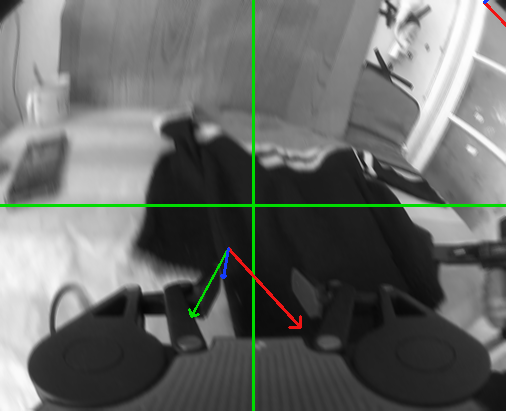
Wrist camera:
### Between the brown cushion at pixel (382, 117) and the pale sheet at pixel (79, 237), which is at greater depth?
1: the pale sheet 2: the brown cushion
2

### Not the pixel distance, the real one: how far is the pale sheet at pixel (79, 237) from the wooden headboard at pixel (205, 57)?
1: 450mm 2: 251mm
1

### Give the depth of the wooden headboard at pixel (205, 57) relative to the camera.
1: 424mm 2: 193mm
1

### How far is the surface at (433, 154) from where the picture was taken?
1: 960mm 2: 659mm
2

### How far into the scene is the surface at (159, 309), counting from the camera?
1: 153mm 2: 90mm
2

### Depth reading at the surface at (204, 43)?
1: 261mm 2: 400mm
2

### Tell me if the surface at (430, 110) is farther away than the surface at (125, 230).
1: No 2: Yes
2

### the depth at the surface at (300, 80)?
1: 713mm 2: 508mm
2

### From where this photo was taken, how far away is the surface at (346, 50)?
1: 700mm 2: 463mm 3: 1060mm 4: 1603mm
2

